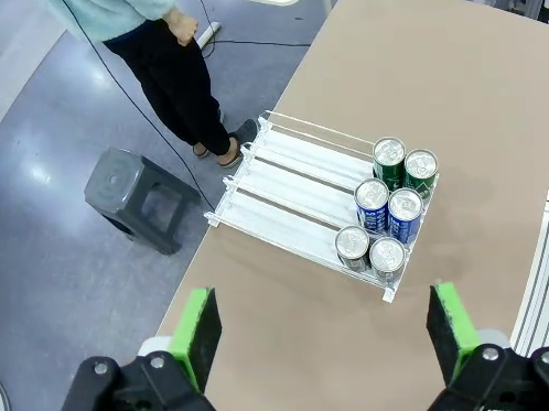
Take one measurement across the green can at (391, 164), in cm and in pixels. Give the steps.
Actual size: about 4.6 cm
Opposite edges: (374, 164), (404, 164)
Apparent size = 404 - 374 = 30 px
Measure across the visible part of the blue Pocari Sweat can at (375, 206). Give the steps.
Actual size: about 4.4 cm
Opposite edges: (357, 206), (387, 206)
Apparent size = 387 - 357 = 30 px
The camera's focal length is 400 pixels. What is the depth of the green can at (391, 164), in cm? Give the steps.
Depth = focal length * actual size / apparent size = 400 * 4.6 / 30 = 61.3 cm
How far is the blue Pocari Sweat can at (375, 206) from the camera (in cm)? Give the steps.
Depth = focal length * actual size / apparent size = 400 * 4.4 / 30 = 58.7 cm
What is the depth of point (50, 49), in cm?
261.2
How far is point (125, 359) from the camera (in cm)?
147.4
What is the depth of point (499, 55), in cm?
84.0
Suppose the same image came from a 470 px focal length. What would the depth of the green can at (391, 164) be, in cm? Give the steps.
Depth = focal length * actual size / apparent size = 470 * 4.6 / 30 = 72.1 cm
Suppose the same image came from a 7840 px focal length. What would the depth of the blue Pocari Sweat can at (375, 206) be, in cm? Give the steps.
Depth = focal length * actual size / apparent size = 7840 * 4.4 / 30 = 1149.9 cm
